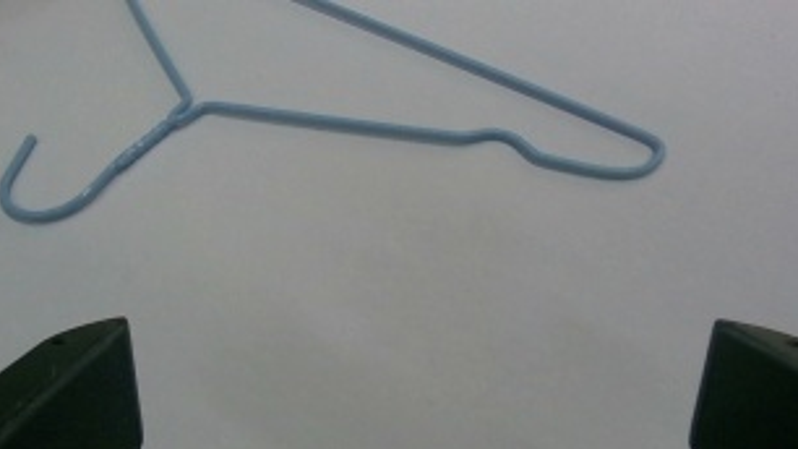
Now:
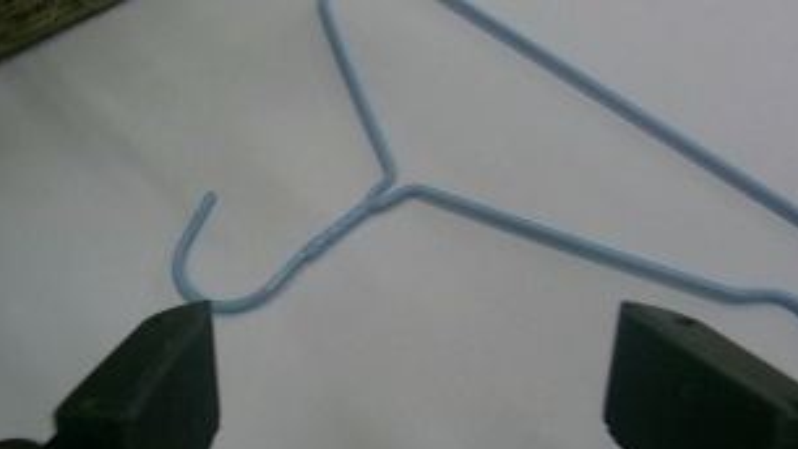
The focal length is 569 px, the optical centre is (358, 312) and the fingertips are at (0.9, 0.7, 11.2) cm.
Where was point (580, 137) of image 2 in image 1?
[341, 50]
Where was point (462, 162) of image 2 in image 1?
[247, 82]
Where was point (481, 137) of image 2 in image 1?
[262, 62]
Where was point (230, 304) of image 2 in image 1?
[51, 212]
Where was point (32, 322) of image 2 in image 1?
out of view
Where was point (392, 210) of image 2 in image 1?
[191, 125]
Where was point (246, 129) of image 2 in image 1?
[60, 84]
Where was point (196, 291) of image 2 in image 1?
[23, 209]
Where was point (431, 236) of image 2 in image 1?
[227, 139]
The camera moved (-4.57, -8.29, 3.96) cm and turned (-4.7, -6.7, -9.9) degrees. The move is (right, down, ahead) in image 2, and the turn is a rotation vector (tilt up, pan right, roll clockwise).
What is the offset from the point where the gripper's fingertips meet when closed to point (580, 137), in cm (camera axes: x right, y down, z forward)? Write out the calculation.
Same point in image 1: (341, 50)
Lens distortion: small
With the camera's turn undone = (341, 50) rotated by (4.7, 6.7, 9.9) degrees = (460, -4)
Parallax in y = -4 - 137 = -141 px
Pixels from centre = -4 - 312 = -316 px
Depth = (focal length · move down - pixels from centre · move ahead) / parallax = (569 · (-8.29) - (-316) · 3.96) / (-141) = (-4717.01 - (-1251.36)) / (-141) = -3465.65 / (-141) = 24.6 cm
Right of the camera = (x - centre x) · depth / focal length = (580 - 358) · 24.6 / 569 = 9.6 cm
Down from the camera = (y - centre y) · depth / focal length = (137 - 312) · 24.6 / 569 = -7.6 cm
From the fingertips = (right, down, depth) - fingertips = (9.6, -7.6, 24.6) - (0.9, 0.7, 11.2) = (8.7, -8.3, 13.4) cm
Between the fingers? no
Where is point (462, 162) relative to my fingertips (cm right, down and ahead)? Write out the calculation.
Same point in image 1: (247, 82)
Lens distortion: small
With the camera's turn undone = (247, 82) rotated by (4.7, 6.7, 9.9) degrees = (358, 18)
Parallax in y = 18 - 162 = -144 px
Pixels from centre = 18 - 312 = -294 px
Depth = (focal length · move down - pixels from centre · move ahead) / parallax = (569 · (-8.29) - (-294) · 3.96) / (-144) = (-4717.01 - (-1164.24)) / (-144) = -3552.77 / (-144) = 24.7 cm
Right of the camera = (x - centre x) · depth / focal length = (462 - 358) · 24.7 / 569 = 4.5 cm
Down from the camera = (y - centre y) · depth / focal length = (162 - 312) · 24.7 / 569 = -6.5 cm
From the fingertips = (right, down, depth) - fingertips = (4.5, -6.5, 24.7) - (0.9, 0.7, 11.2) = (3.6, -7.2, 13.5) cm
Between the fingers? no
